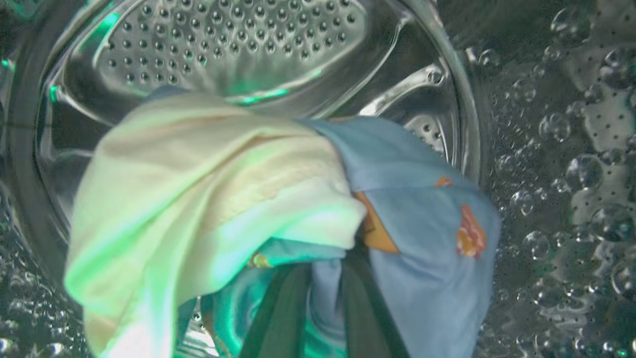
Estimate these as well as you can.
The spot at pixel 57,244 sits 0.236 m from the camera.
